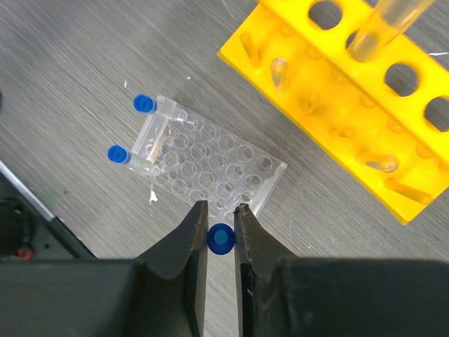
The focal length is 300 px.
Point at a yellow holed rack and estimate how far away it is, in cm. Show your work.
Position in the image: (406, 158)
Edges: (337, 161), (428, 55)
Size in the image = sqrt((428 - 337)^2 + (161 - 55)^2) = 140 px
True size ≈ 10.9 cm
Depth = focal length * true size / size in the image = 300 * 10.9 / 140 = 23.4 cm
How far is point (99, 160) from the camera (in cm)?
33.1
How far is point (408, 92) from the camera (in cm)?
26.2
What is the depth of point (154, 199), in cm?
32.2
